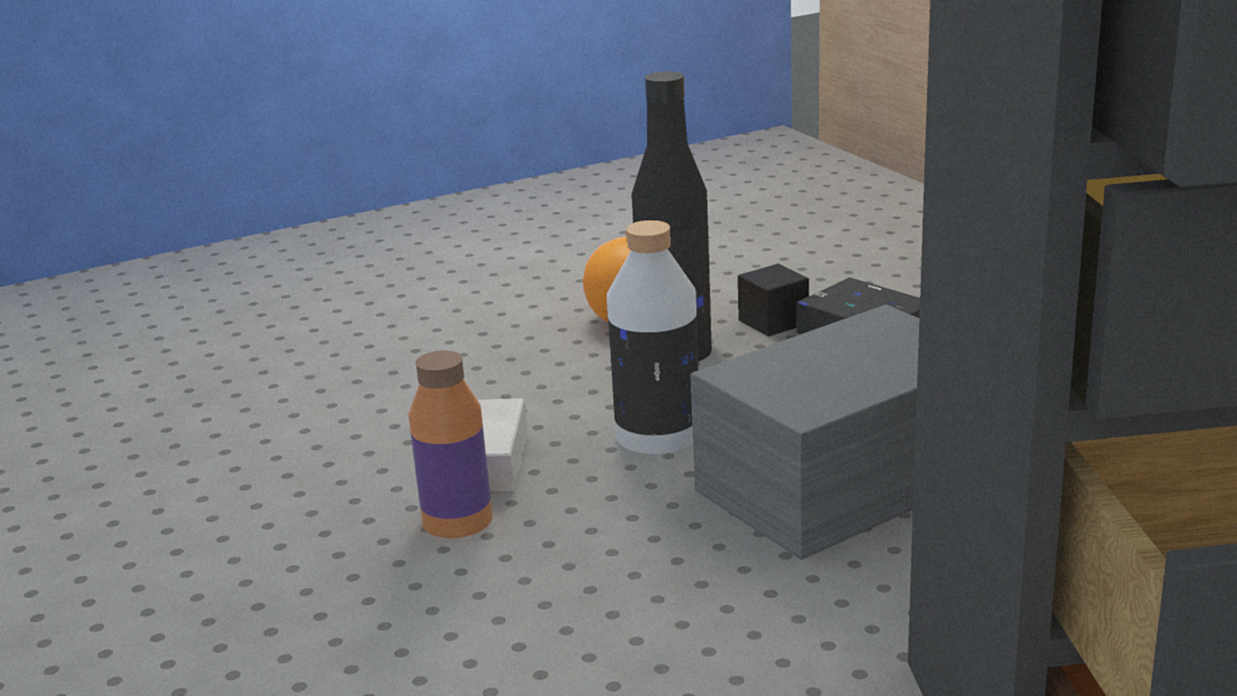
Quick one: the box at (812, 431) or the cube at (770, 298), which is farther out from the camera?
the cube
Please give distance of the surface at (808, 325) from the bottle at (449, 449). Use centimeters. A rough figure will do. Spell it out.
forty centimetres
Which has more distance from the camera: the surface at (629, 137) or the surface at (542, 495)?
the surface at (629, 137)
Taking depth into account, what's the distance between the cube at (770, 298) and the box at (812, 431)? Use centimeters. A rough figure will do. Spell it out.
thirty-four centimetres
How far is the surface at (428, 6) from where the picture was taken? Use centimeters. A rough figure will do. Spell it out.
one hundred fifty-four centimetres
